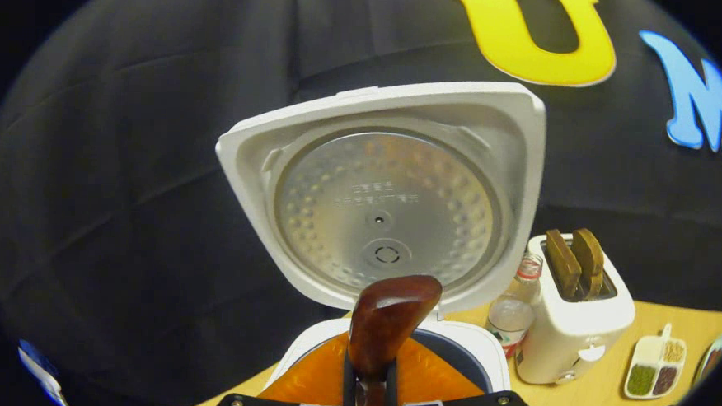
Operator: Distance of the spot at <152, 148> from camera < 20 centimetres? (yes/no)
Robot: No.
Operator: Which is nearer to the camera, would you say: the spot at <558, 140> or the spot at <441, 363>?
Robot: The spot at <441, 363>.
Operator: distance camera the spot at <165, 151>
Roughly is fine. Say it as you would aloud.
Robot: Forty-eight centimetres.
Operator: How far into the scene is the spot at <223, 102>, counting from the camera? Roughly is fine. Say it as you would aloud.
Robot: Fifty-four centimetres.
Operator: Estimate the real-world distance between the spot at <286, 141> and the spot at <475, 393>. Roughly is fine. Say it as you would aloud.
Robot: Eighteen centimetres.
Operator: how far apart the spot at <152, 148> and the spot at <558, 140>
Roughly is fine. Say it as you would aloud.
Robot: Eighty-four centimetres.
